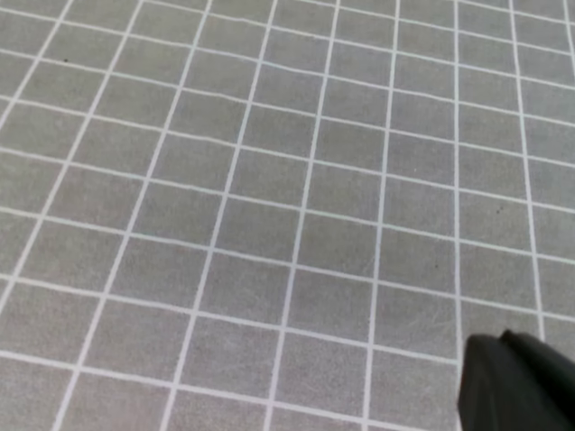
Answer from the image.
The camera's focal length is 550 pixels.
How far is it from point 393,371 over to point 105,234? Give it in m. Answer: 0.183 metres
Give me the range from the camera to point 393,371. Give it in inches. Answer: 11.9 inches
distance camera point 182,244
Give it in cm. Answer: 32.7 centimetres
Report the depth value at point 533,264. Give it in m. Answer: 0.352 metres
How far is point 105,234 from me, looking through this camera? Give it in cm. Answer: 32.3 centimetres
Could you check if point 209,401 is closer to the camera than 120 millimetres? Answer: No
